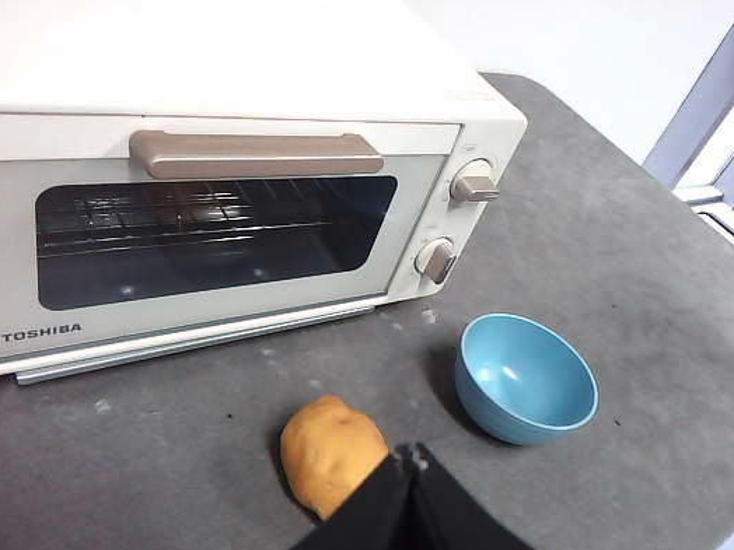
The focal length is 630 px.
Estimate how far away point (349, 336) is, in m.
0.55
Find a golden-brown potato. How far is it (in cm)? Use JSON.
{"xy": [331, 454], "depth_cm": 39.4}
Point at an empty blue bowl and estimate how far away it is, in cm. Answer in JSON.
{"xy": [525, 379], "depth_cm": 56.1}
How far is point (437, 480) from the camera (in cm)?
11.1
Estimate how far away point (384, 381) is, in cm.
52.7
